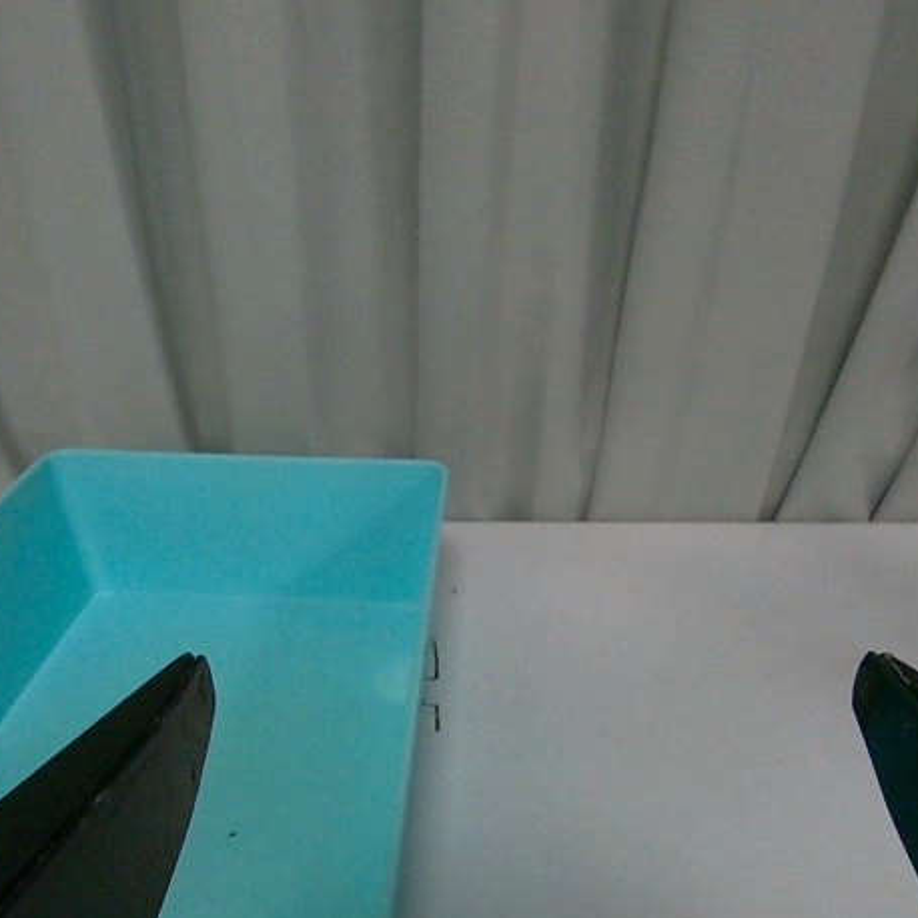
Query: how far is the teal box seen at x=427, y=582 in front of gripper along the direction its pointing
[cm] No need to be exact. Number only.
Result: 24
Query: how far left-right is the teal box seen at x=427, y=582 relative to the hand
[cm] No need to be exact. Number only. Positive means left.
Result: 2
